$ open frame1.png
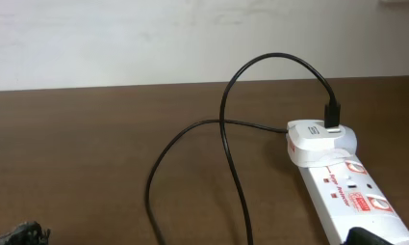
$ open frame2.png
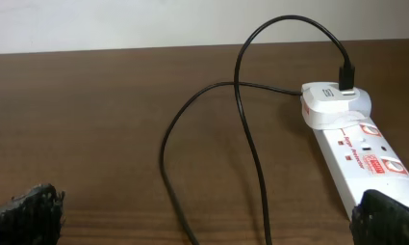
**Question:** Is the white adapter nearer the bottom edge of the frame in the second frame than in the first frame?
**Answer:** No

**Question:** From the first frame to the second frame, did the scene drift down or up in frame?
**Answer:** Up

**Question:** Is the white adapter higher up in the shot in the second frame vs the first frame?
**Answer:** Yes

